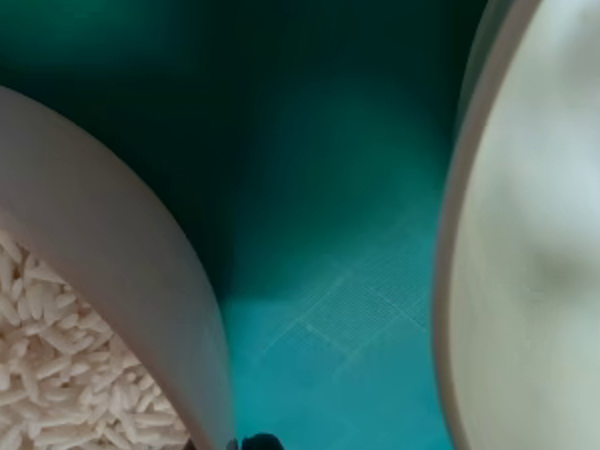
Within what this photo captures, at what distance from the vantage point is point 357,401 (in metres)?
0.12

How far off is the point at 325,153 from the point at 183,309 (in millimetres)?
33

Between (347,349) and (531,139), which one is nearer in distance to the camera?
(531,139)

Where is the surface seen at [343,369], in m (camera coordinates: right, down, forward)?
(0.008, 0.026, 0.120)

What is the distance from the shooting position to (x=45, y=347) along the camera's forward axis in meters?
0.10

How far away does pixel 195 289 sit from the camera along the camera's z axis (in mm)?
99

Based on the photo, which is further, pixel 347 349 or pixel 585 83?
pixel 347 349

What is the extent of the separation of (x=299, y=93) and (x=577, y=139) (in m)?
0.04

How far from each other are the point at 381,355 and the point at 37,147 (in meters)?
0.07

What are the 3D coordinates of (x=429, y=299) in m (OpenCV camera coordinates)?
(0.022, 0.013, 0.113)

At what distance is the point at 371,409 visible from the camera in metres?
0.12

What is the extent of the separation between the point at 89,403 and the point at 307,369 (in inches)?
1.59

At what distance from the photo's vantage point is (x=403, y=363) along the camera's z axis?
119 mm

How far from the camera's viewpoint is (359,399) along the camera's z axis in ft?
0.41

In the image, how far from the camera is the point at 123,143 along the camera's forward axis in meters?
0.10

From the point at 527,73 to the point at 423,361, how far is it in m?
0.06

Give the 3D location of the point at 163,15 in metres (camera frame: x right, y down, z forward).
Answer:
(-0.020, -0.030, 0.093)

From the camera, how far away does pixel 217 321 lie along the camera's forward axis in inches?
4.27

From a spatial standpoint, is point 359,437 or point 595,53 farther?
point 359,437

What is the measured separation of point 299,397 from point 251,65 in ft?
0.21

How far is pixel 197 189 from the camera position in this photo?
10.5cm
